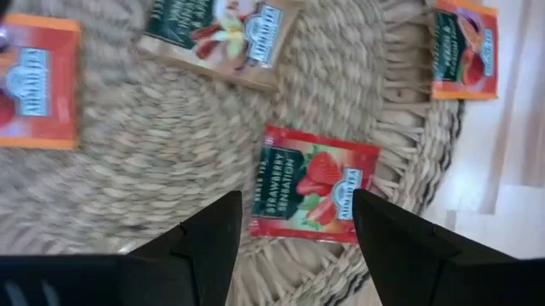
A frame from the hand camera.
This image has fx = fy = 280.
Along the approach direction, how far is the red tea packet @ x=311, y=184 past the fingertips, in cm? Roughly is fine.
About 5 centimeters.
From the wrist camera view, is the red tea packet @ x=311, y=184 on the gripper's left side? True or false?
False.
